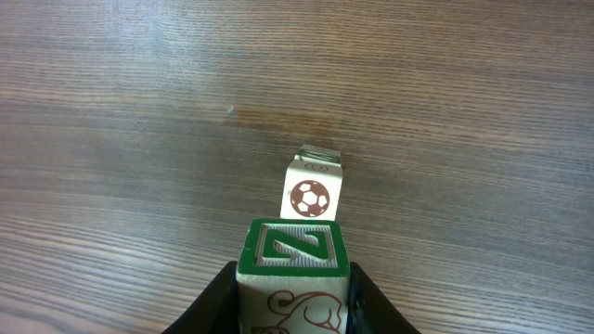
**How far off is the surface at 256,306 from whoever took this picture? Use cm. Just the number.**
8.0

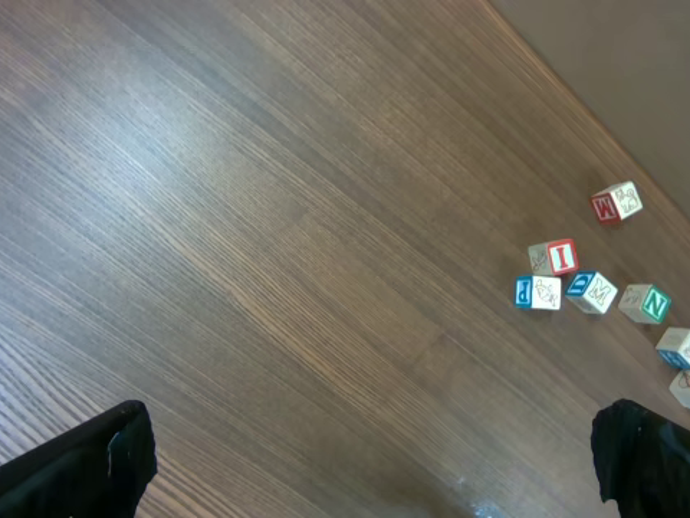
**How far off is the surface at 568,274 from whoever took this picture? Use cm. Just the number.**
45.1

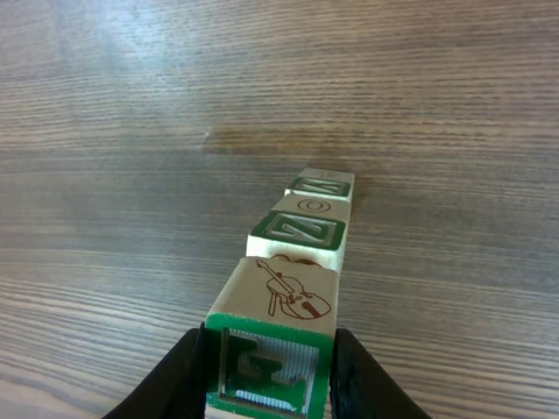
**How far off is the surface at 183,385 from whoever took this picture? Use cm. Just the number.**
6.9

